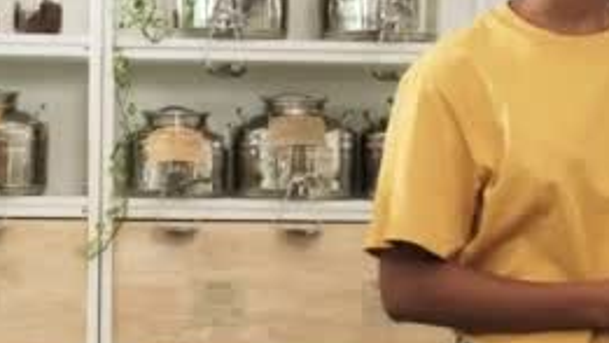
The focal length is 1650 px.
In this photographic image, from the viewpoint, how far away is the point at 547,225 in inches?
64.9

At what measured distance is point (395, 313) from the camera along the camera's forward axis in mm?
1717

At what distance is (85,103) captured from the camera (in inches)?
149

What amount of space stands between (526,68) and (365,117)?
2100mm

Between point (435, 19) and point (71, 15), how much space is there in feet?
2.82

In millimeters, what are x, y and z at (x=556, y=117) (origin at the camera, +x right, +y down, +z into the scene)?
(248, -53, 1646)

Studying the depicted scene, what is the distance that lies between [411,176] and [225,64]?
1.99 meters

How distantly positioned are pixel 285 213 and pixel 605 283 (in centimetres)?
187

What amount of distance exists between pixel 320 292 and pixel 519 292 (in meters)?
1.84

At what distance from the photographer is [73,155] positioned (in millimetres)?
3788

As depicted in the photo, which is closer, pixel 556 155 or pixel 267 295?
pixel 556 155

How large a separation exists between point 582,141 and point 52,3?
2079mm

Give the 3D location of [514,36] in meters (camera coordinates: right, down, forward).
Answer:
(0.21, -0.14, 1.71)

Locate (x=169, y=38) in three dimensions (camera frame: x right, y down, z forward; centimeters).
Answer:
(-28, -28, 344)

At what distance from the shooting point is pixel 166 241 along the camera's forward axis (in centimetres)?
342

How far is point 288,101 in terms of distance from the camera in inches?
136

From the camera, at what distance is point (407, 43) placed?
3.49 meters

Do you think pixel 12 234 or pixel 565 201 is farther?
pixel 12 234

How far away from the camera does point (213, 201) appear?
3432mm

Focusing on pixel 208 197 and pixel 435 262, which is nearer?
pixel 435 262

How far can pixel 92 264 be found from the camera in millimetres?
3408
